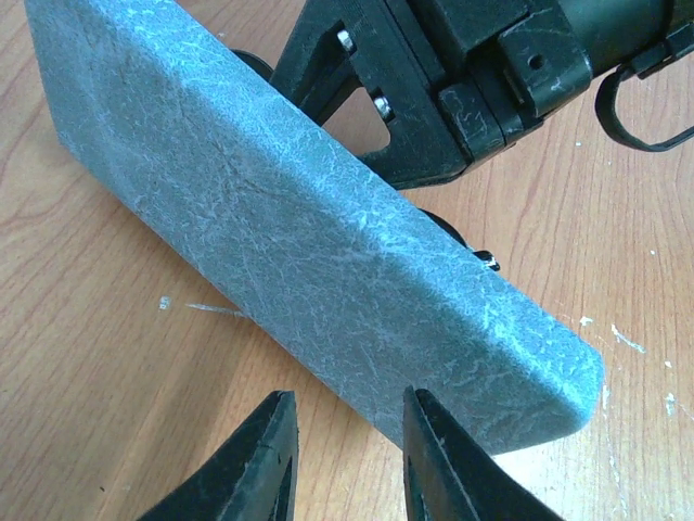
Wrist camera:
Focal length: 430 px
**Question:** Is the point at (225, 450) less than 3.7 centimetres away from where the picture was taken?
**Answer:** No.

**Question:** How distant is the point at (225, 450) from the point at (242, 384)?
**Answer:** 8.2 centimetres or so.

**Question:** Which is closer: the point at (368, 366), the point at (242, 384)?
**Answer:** The point at (368, 366) sits closer.

